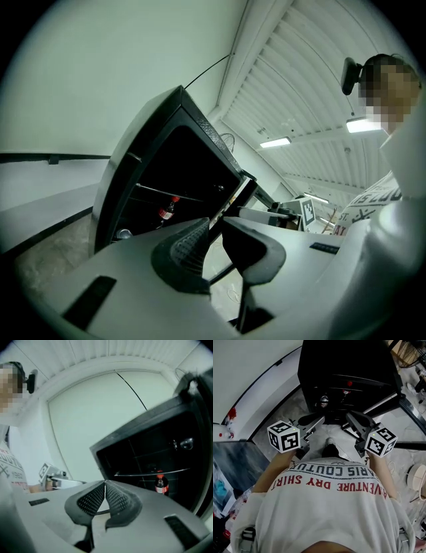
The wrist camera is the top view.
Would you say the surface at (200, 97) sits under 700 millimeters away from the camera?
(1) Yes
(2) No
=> 2
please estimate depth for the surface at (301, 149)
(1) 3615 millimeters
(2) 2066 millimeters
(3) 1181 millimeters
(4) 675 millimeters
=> 2
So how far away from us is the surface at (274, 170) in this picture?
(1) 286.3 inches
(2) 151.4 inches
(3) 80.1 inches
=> 2
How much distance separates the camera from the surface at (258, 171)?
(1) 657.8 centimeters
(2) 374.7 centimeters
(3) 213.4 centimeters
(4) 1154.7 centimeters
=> 2
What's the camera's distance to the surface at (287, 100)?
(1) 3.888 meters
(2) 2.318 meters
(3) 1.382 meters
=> 3
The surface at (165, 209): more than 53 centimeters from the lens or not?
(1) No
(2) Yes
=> 1
